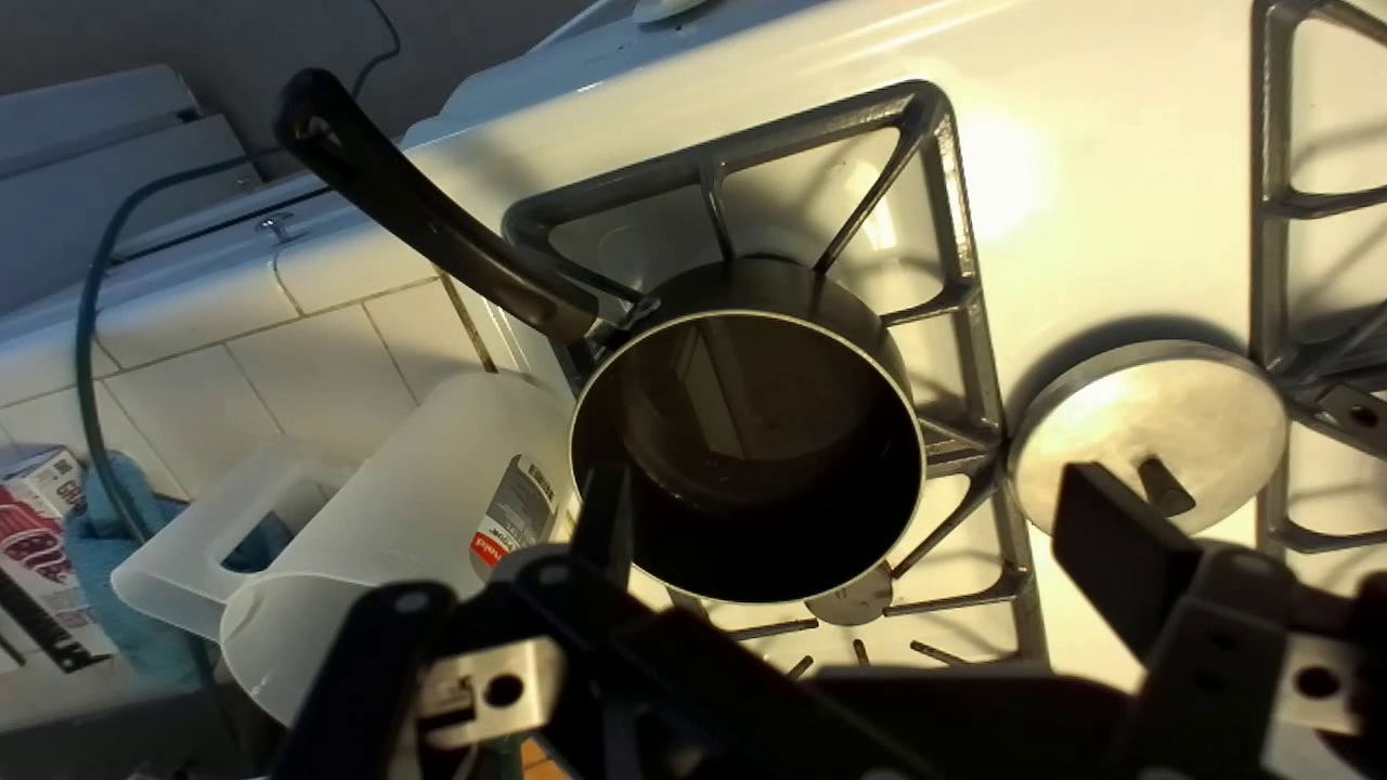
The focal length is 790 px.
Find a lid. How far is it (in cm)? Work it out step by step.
Location: (1163, 410)
Endpoints: (1016, 435), (1285, 437)
Size in the image = √((1285 − 1016)² + (437 − 435)²) = 269 px
True size ≈ 15.1 cm
Distance = focal length × true size ÷ size in the image = 790 × 15.1 ÷ 269 = 44.3 cm
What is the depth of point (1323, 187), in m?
0.42
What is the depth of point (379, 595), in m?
0.11
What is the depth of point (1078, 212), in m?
0.44
